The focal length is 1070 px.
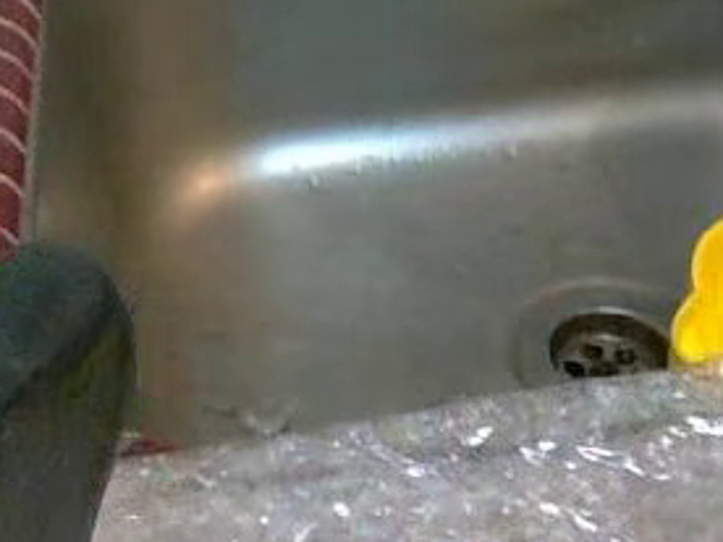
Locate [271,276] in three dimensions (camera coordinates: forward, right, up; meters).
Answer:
(0.444, -0.038, -0.002)

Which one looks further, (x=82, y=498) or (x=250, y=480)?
(x=250, y=480)

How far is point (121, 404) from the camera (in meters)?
0.099

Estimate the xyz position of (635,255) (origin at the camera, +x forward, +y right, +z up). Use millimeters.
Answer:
(454, 119, 7)

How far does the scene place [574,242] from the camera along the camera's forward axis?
18.11 inches

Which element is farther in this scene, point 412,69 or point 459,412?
point 412,69

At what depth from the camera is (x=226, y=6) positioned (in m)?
0.433

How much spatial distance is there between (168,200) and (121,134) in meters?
0.045

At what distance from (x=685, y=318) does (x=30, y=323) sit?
0.304 meters

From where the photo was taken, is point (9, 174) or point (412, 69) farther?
point (412, 69)

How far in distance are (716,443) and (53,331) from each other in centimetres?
9.7

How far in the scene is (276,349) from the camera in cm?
41.7

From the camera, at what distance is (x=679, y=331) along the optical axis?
354 mm

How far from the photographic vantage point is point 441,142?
0.493 m

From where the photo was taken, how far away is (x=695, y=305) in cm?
36.0

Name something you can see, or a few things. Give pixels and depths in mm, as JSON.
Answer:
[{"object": "drain", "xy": [606, 341], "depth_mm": 421}]

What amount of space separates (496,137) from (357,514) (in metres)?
0.375

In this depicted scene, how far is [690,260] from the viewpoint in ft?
1.486
